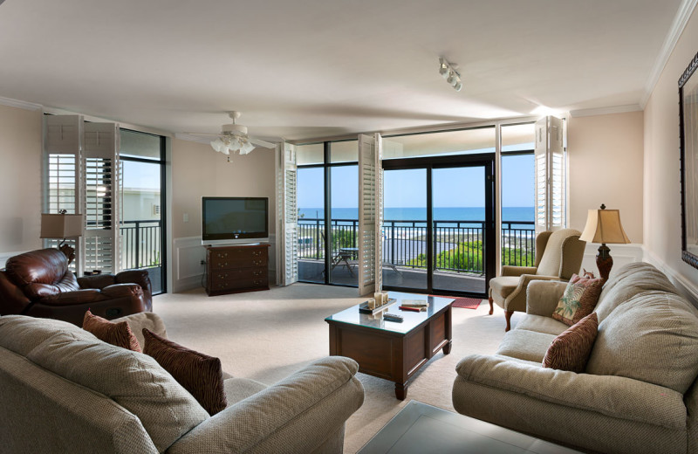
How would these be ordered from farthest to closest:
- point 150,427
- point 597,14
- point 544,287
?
point 544,287, point 597,14, point 150,427

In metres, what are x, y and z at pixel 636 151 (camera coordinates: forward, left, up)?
(4.38, -3.26, 0.85)

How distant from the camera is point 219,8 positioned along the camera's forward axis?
7.41ft

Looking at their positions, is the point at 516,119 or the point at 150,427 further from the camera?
the point at 516,119

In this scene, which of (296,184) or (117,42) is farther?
(296,184)

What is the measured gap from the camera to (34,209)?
4.23 m

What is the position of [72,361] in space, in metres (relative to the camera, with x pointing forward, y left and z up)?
(1.05, 0.75, -0.36)

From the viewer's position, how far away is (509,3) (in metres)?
2.22

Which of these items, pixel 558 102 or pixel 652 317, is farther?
pixel 558 102

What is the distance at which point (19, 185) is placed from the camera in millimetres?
4105

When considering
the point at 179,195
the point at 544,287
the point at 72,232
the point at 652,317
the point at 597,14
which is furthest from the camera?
the point at 179,195

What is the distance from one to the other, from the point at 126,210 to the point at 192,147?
1.38 m

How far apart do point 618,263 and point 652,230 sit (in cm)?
87

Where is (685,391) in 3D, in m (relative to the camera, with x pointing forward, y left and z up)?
(1.26, -1.09, -0.53)

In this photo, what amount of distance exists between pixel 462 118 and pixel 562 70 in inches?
66.8

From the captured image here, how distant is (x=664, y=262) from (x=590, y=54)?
1731mm

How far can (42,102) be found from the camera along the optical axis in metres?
4.13

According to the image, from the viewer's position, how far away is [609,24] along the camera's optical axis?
2496mm

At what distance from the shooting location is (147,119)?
4.85 m

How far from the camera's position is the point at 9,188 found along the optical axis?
4.02 metres

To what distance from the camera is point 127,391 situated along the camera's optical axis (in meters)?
0.96

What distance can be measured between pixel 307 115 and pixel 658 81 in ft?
11.4

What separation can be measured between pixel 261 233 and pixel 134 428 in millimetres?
5431
